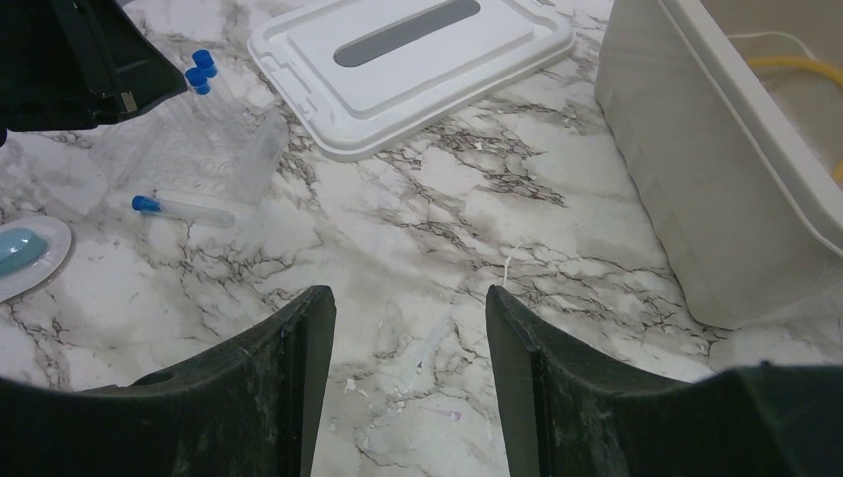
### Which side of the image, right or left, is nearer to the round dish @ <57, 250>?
Left

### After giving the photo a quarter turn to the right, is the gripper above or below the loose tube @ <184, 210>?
Below

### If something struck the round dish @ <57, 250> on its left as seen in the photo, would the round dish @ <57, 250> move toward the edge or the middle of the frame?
The middle

